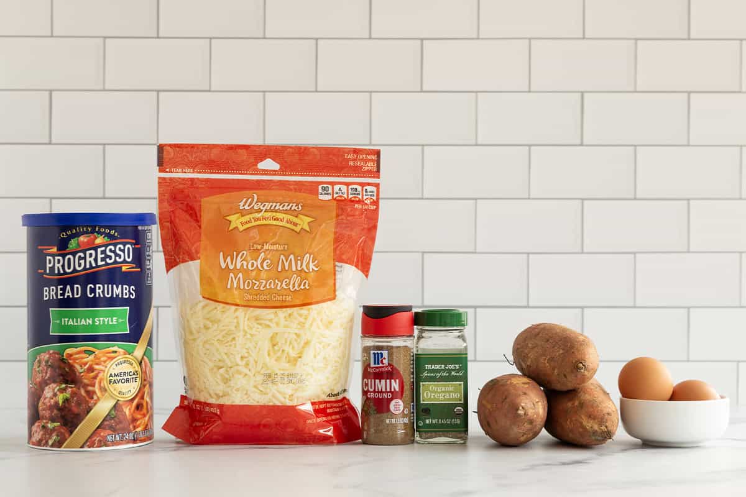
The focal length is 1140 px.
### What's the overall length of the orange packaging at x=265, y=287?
approx. 23.7 cm

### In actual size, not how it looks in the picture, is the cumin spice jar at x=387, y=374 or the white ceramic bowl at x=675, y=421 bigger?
the cumin spice jar

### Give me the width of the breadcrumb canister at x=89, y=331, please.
approx. 9.4 cm

